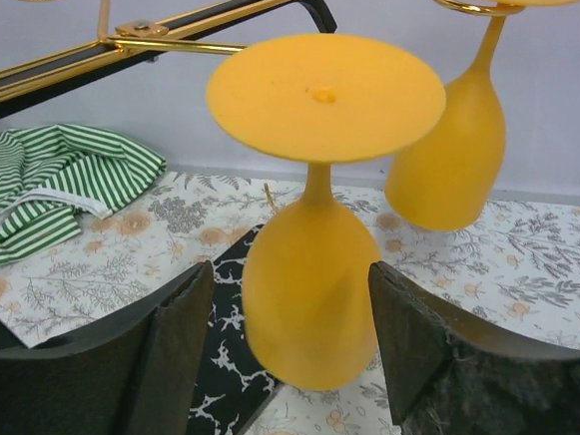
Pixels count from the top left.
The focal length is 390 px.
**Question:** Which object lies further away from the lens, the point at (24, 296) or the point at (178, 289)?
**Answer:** The point at (24, 296).

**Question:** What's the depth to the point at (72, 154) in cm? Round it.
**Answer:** 58 cm.

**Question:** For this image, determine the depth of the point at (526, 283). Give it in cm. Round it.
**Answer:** 40 cm.

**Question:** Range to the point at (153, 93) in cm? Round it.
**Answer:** 52 cm.

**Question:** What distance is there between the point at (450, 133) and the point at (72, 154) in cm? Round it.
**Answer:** 54 cm.

